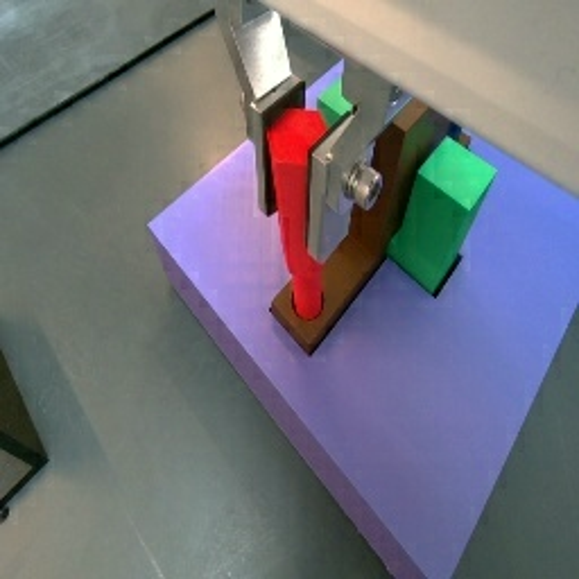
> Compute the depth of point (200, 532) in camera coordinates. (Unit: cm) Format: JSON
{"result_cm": 21.1}
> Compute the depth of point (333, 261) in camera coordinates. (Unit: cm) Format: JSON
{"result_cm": 21.5}
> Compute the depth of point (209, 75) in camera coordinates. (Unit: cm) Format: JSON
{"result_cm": 41.0}
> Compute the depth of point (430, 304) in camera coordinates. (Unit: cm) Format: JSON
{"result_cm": 21.2}
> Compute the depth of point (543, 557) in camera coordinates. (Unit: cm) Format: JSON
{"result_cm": 20.2}
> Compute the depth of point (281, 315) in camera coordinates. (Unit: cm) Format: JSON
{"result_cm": 20.3}
